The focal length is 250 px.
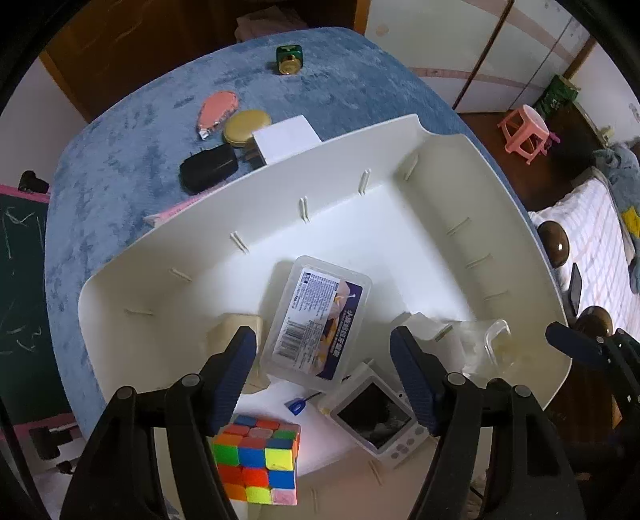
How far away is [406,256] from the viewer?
0.208 m

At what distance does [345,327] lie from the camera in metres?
0.161

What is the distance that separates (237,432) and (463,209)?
0.252 metres

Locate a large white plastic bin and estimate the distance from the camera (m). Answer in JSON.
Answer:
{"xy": [500, 192], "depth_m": 0.138}

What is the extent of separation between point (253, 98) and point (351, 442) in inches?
15.33

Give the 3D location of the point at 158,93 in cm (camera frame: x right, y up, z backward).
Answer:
(-26.7, 28.8, -26.0)

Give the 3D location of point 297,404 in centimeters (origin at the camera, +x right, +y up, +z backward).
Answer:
(-1.9, -10.8, -17.4)

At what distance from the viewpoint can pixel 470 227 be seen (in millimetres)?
185

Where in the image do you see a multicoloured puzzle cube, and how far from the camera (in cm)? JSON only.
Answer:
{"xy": [258, 460], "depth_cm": 11.8}

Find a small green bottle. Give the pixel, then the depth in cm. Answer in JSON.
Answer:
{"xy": [289, 59], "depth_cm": 24.3}

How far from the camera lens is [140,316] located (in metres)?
0.170

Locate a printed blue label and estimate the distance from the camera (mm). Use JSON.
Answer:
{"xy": [316, 320], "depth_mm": 161}

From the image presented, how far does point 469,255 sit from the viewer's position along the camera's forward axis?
0.200 meters

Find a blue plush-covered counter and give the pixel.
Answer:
[120,160]

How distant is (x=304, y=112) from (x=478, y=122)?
5.179 ft

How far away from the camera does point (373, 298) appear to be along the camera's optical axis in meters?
0.199

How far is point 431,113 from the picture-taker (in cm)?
25.6

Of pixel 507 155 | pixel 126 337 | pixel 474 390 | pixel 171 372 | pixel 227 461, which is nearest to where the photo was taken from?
pixel 474 390

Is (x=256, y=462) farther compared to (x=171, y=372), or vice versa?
(x=171, y=372)

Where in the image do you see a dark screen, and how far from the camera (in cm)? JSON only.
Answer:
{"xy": [376, 416], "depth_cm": 15.4}

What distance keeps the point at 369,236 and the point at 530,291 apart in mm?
151

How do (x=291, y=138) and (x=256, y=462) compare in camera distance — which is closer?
(x=256, y=462)

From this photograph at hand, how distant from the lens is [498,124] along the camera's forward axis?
114.2 centimetres
